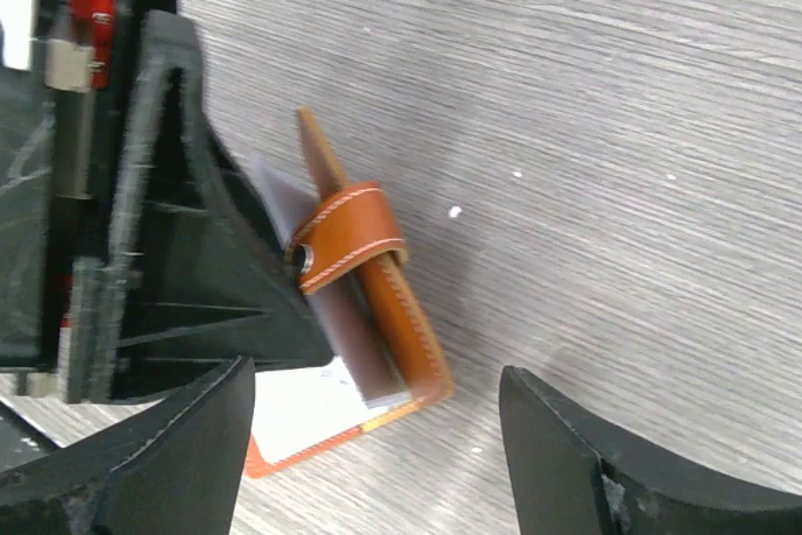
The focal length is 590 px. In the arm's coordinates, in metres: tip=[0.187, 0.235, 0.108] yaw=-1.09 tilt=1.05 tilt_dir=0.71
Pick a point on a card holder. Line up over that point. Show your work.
Card holder: at (408, 315)
Spot straight below the gripper: (419, 379)
Offset right in the picture: about -0.001 m
Offset up in the picture: about 0.019 m
Picture right, in the arm's axes = (cos(yaw), sin(yaw)) = (cos(-1.09), sin(-1.09)) = (0.462, -0.887)
Picture up, in the arm's axes = (-sin(yaw), cos(yaw)) = (0.887, 0.462)
Move = offset right * picture right + offset up * picture up = -0.001 * (0.462, -0.887) + 0.019 * (0.887, 0.462) = (0.016, 0.010) m
Goal = tip + move = (0.187, 0.235) + (0.016, 0.010) = (0.203, 0.245) m
Distance to move = sqrt(0.016^2 + 0.010^2) = 0.019 m
Lined up before moving (within 0.02 m)? 0.019 < 0.02, so yes
